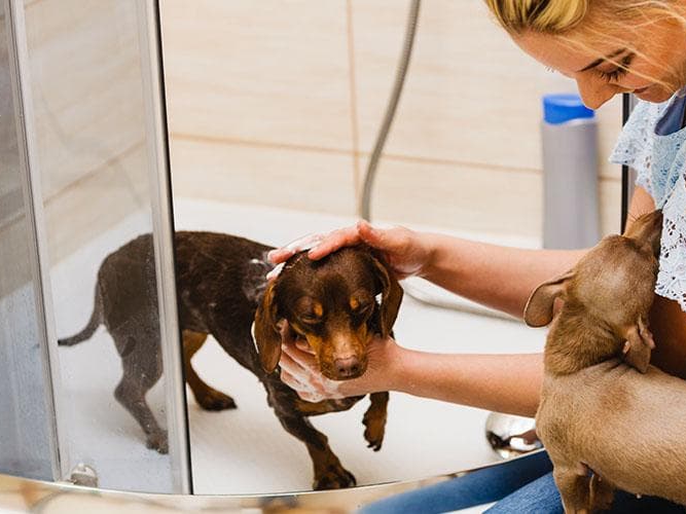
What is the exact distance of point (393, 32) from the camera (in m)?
2.39

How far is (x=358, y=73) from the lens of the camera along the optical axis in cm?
246

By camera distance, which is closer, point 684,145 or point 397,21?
point 684,145

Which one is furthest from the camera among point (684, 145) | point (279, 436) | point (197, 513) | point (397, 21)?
point (397, 21)

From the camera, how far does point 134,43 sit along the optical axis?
4.61 feet

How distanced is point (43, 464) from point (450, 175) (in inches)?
42.9

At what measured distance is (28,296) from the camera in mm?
1570

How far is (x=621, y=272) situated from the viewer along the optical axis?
1304mm

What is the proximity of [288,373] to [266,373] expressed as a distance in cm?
11

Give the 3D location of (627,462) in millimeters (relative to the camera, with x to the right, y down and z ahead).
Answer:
(290, 209, 1287)

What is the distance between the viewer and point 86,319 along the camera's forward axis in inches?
61.4

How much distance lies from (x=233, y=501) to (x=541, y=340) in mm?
447

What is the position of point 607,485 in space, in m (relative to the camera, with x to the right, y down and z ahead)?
(0.28, 0.24, 1.35)

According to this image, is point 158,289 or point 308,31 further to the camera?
point 308,31

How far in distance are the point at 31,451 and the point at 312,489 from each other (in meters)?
0.39

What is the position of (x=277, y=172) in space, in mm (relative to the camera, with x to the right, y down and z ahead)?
(-135, -173, 2588)

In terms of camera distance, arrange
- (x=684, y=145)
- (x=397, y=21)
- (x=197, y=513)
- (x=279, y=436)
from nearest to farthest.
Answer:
(x=684, y=145) → (x=197, y=513) → (x=279, y=436) → (x=397, y=21)

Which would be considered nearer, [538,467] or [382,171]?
[538,467]

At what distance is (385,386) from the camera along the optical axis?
1.63 metres

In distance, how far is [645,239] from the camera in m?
1.34

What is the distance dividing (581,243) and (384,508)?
0.82 meters

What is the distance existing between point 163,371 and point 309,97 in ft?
3.52

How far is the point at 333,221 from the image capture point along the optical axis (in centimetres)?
249
